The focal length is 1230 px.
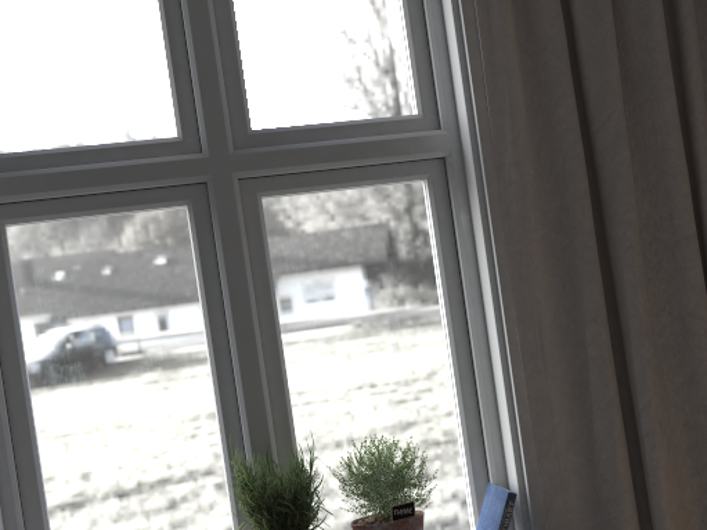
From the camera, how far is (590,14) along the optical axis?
255 cm

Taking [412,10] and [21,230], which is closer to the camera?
[21,230]

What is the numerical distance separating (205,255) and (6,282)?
15.7 inches

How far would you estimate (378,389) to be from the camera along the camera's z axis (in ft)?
8.73

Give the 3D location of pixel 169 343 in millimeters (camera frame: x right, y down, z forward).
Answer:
(-383, 166, 2586)

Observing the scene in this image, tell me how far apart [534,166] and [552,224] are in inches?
4.9

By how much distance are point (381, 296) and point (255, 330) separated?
11.6 inches

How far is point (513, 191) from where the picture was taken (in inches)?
99.2

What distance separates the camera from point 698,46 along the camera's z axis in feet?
8.54

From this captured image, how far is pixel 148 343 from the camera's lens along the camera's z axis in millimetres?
2577

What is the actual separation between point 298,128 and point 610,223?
0.69 meters

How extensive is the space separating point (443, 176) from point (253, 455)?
2.41ft

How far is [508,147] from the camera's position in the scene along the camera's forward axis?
2524 millimetres

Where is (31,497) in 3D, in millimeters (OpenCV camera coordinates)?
(-647, 468, 2482)

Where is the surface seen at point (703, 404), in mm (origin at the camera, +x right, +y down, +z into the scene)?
(735, 292, 2525)

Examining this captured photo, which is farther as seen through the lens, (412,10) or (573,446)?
(412,10)

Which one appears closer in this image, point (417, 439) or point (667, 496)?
point (667, 496)

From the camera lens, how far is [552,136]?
100 inches

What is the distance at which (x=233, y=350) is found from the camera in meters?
2.56

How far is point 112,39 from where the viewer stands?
2.62 m

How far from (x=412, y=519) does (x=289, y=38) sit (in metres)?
1.06
